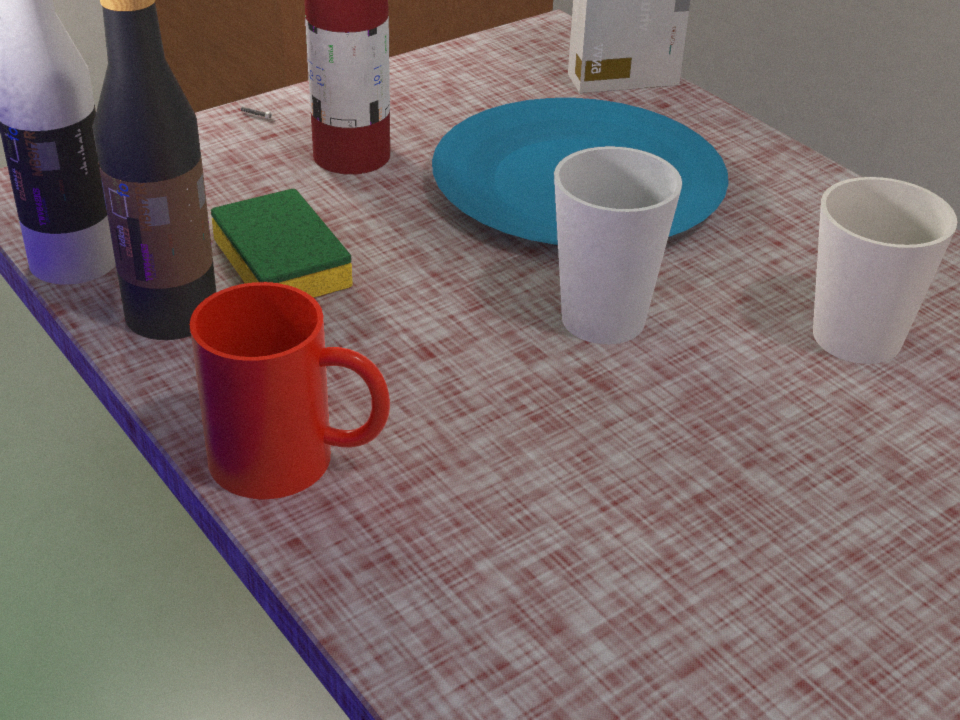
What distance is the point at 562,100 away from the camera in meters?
1.095

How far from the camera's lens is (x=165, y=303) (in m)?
0.838

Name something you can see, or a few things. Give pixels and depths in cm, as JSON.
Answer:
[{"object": "sponge", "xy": [282, 243], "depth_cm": 89.9}, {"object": "cup", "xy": [872, 273], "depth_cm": 80.5}]

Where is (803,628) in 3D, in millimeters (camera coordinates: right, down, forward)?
(164, 136, 682)

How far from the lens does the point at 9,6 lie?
2.612ft

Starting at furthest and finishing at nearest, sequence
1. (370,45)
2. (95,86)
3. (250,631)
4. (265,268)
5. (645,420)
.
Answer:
1. (95,86)
2. (250,631)
3. (370,45)
4. (265,268)
5. (645,420)

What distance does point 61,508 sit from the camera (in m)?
1.737

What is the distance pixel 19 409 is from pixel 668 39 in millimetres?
1157

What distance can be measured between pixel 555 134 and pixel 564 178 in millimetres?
241

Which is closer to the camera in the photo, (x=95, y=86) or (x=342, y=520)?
(x=342, y=520)

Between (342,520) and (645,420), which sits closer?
(342,520)

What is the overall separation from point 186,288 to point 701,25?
2342 millimetres

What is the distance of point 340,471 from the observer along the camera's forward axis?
0.764 meters

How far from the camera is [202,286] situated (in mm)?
847

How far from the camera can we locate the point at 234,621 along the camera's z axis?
1597 millimetres

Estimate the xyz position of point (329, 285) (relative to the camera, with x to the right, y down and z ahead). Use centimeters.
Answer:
(-10.0, -4.9, 89.4)

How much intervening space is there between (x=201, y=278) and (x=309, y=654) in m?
0.272

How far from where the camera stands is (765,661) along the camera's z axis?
0.664 metres
